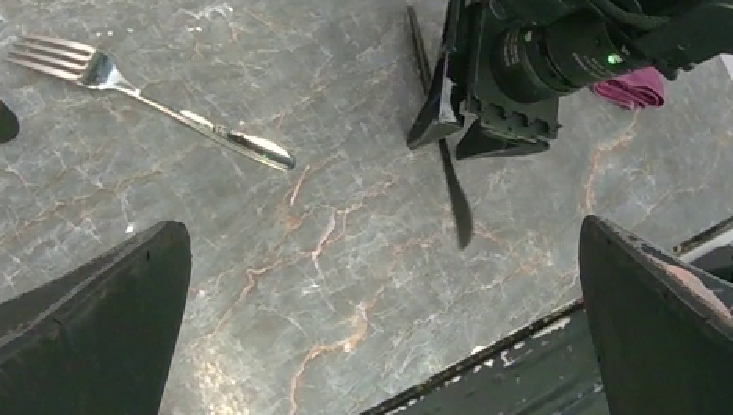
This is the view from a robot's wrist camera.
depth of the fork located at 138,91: 0.440 m
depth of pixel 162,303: 0.134 m
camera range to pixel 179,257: 0.145 m
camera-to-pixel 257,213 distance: 0.460 m
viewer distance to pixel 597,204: 0.624 m
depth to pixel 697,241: 0.696 m
